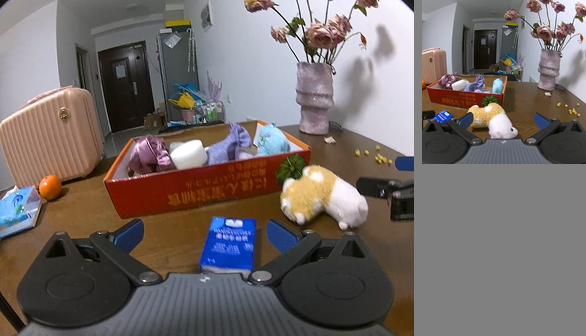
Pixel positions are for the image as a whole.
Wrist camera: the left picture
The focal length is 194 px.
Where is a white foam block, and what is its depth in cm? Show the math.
Location: (188, 153)
Opposite edges: (170, 157), (205, 151)
Size in pixels = sqrt((205 - 170)**2 + (157 - 151)**2) = 36 px
Real size ~ 6.2 cm
Depth = focal length * real size / size in pixels = 194 * 6.2 / 36 = 33.4 cm
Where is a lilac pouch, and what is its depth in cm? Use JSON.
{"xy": [227, 144], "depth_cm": 32.6}
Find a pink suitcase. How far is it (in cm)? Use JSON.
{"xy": [49, 131], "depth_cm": 35.2}
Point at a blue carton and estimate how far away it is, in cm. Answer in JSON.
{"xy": [229, 245], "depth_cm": 19.3}
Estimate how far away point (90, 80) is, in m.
3.10
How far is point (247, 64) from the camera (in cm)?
130.0
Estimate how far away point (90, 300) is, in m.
0.04
